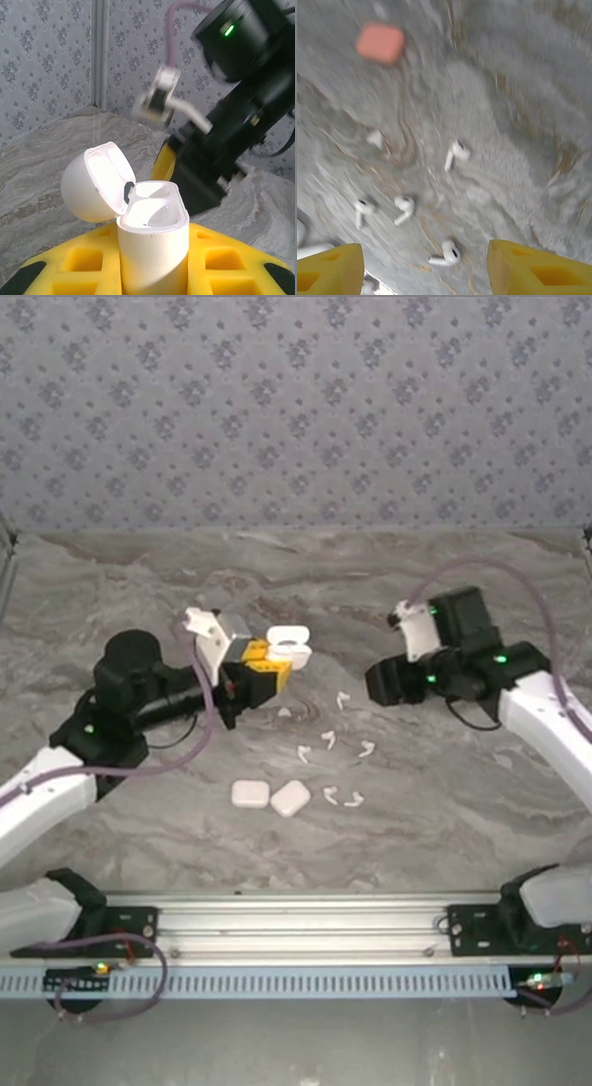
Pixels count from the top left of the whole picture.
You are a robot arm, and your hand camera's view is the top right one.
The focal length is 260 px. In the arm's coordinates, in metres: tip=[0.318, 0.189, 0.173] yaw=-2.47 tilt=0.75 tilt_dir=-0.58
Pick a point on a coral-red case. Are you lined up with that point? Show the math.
Coral-red case: pixel (380, 43)
Going straight down, the gripper lands at: (473, 232)
Error right in the picture ≈ -0.095 m
Error up in the picture ≈ 0.217 m
Picture right, in the arm's axes = (cos(yaw), sin(yaw)) = (cos(-2.47), sin(-2.47)) = (-0.783, -0.622)
Picture up, in the arm's axes = (-sin(yaw), cos(yaw)) = (0.622, -0.783)
Move = error right * picture right + error up * picture up = -0.095 * (-0.783, -0.622) + 0.217 * (0.622, -0.783) = (0.209, -0.111) m
Goal = tip + move = (0.318, 0.189) + (0.209, -0.111) = (0.527, 0.078) m
Length of the move = sqrt(0.209^2 + (-0.111)^2) = 0.237 m
Lined up (within 0.02 m)? 0.237 >= 0.02, so no
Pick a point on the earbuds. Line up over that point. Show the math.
Earbuds: pixel (455, 152)
Going straight down, the gripper lands at: (473, 232)
Error right in the picture ≈ -0.013 m
Error up in the picture ≈ 0.080 m
Picture right, in the arm's axes = (cos(yaw), sin(yaw)) = (cos(-2.47), sin(-2.47)) = (-0.783, -0.622)
Picture up, in the arm's axes = (-sin(yaw), cos(yaw)) = (0.622, -0.783)
Move = error right * picture right + error up * picture up = -0.013 * (-0.783, -0.622) + 0.080 * (0.622, -0.783) = (0.060, -0.055) m
Goal = tip + move = (0.318, 0.189) + (0.060, -0.055) = (0.378, 0.134) m
Length of the move = sqrt(0.060^2 + (-0.055)^2) = 0.081 m
Lined up before moving (within 0.02 m)? 0.081 >= 0.02, so no
